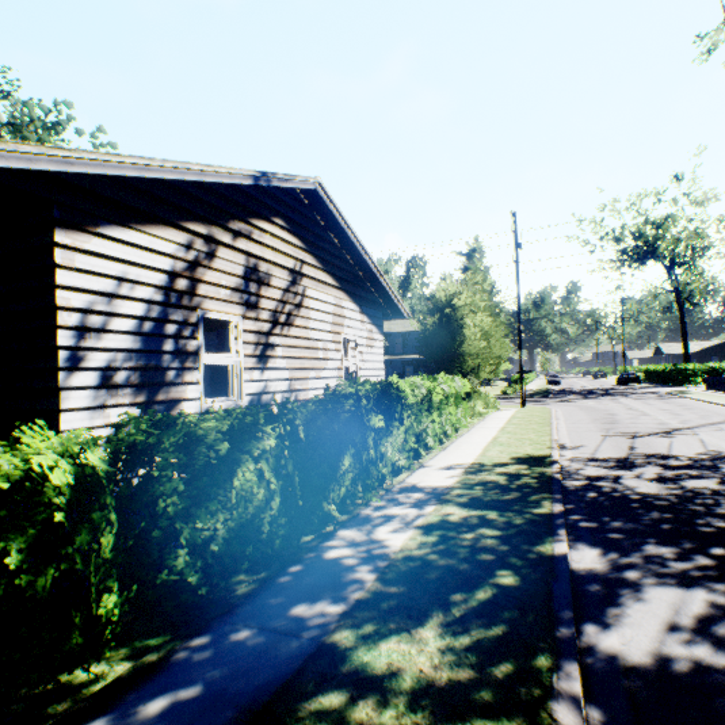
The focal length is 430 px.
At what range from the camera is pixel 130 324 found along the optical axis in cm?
583

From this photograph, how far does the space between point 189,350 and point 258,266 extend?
7.99 feet

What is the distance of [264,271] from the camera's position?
857cm

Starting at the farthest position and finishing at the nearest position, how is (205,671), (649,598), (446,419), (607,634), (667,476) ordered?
(446,419) → (667,476) → (649,598) → (607,634) → (205,671)

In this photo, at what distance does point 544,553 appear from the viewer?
5378 millimetres

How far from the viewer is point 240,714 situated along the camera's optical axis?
304cm

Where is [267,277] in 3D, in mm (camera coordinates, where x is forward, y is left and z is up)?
(8649, 1851, 1678)

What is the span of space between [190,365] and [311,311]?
3.89 metres

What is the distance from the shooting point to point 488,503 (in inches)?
298

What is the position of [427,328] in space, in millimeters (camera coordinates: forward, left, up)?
(18123, -2755, 1422)

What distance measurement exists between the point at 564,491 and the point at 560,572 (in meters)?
4.05

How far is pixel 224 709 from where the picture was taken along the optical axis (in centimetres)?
310

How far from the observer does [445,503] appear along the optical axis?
7689mm

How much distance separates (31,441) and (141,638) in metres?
2.15

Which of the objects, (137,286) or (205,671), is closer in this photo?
(205,671)

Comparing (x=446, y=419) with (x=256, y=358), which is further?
(x=446, y=419)

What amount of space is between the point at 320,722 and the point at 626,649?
2.68m

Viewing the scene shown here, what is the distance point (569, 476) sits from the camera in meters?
9.64

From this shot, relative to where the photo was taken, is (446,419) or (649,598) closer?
(649,598)

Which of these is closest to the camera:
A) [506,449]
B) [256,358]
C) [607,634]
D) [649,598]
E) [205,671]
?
[205,671]

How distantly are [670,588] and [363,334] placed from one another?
376 inches

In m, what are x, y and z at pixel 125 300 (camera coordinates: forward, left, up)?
(5.78, 3.07, 0.81)

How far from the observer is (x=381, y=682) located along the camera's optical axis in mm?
3264
